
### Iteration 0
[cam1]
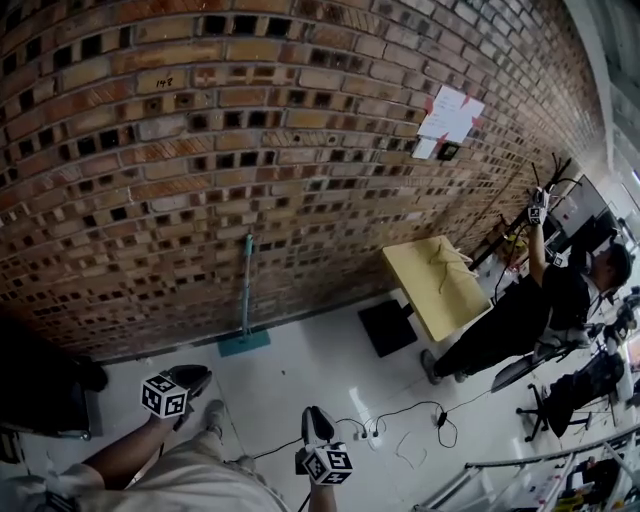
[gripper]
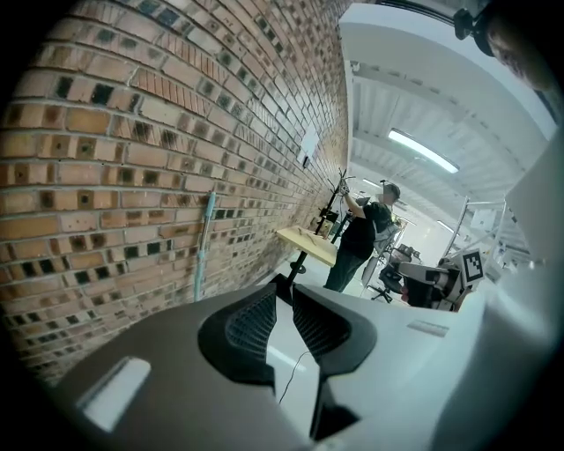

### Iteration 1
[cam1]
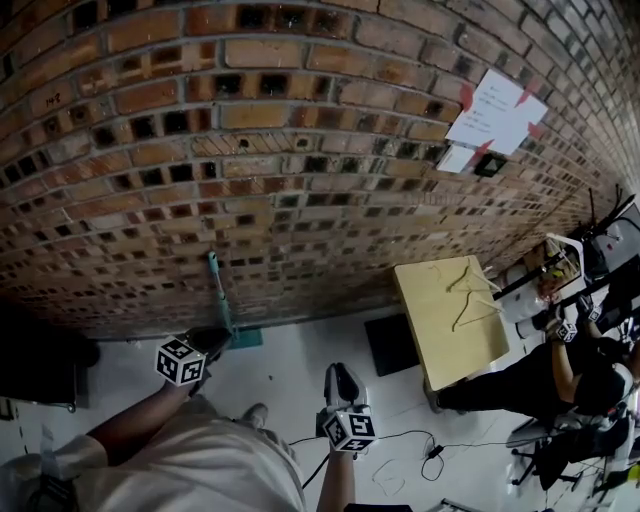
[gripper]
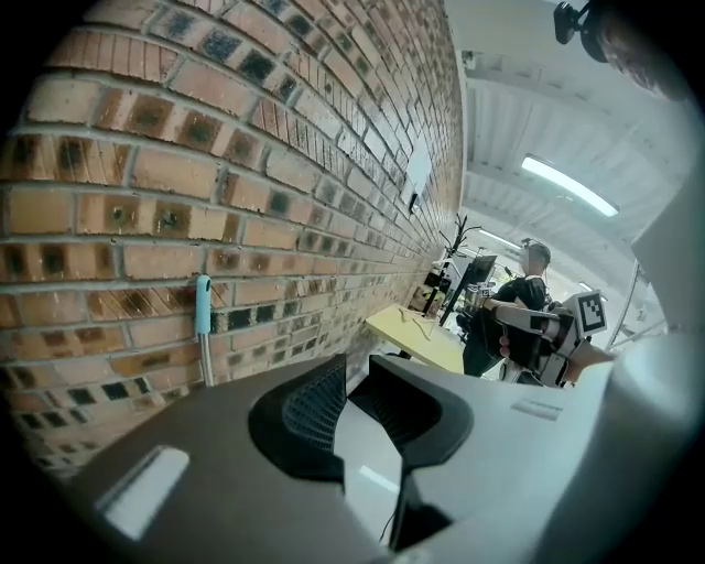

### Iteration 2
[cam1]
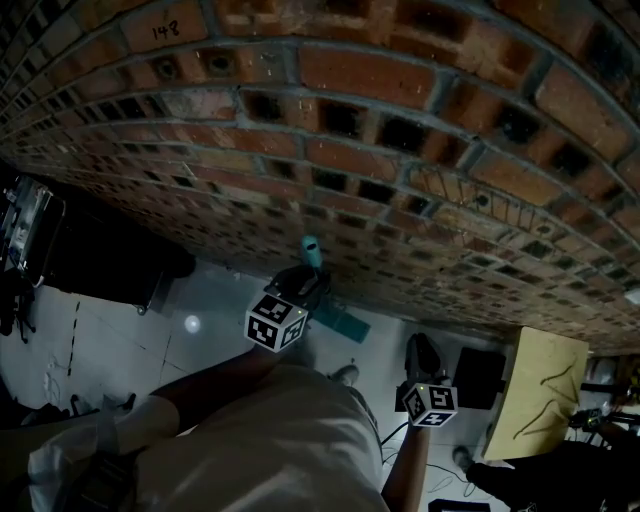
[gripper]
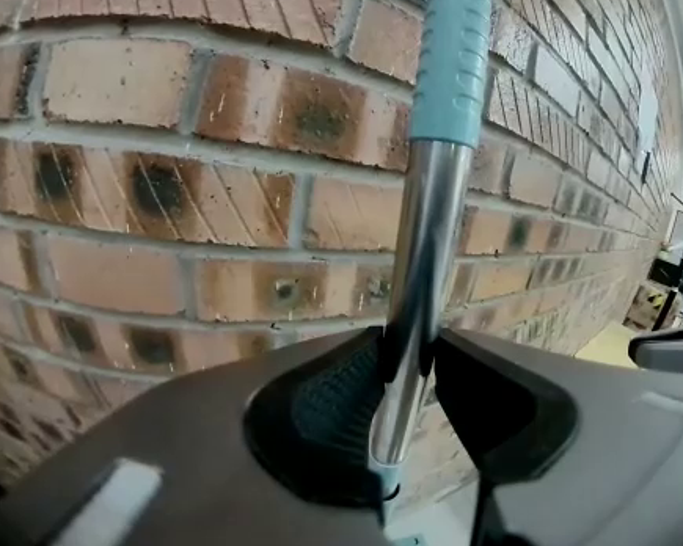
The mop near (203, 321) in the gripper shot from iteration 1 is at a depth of 0.2 m.
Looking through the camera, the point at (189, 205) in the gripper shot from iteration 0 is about 0.4 m away.
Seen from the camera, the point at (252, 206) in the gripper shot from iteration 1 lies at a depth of 0.2 m.
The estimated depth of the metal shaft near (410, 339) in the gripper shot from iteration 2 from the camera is 0.1 m.
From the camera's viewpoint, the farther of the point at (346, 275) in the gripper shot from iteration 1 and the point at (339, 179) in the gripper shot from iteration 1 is the point at (346, 275) in the gripper shot from iteration 1.
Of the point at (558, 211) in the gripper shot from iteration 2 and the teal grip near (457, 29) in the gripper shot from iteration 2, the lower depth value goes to the teal grip near (457, 29) in the gripper shot from iteration 2.
